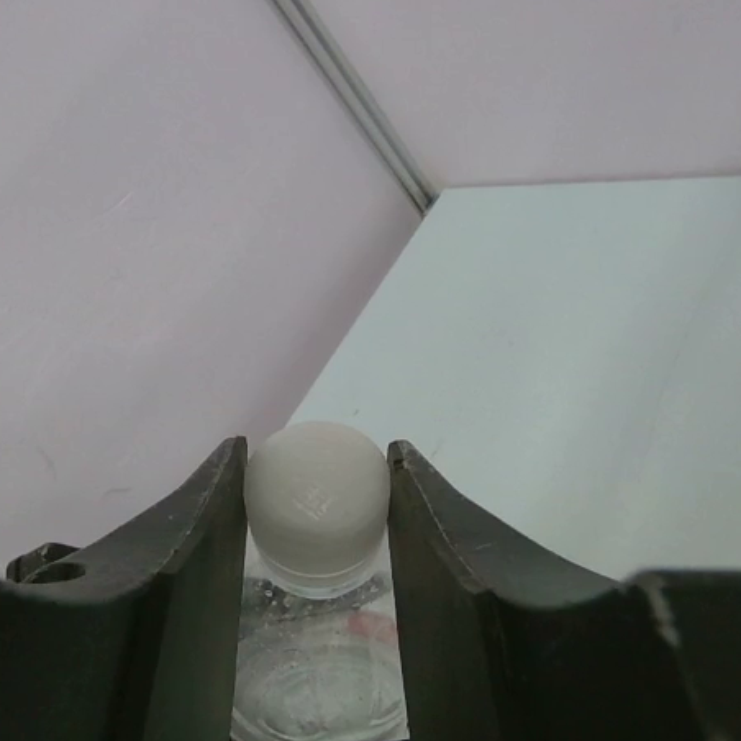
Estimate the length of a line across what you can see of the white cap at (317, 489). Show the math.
True span ≈ 4.1 cm
Endpoints: (317, 422), (317, 595)
Span in pixels = 595 − 422 = 173 px
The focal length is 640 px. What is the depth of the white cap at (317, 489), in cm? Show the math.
Distance = focal length × true span / span in pixels = 640 × 4.1 / 173 = 15.2 cm
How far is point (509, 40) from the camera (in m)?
0.676
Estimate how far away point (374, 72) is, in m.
0.834
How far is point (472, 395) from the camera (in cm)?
69.3
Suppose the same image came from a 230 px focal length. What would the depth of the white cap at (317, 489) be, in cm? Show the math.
Distance = focal length × true span / span in pixels = 230 × 4.1 / 173 = 5.5 cm
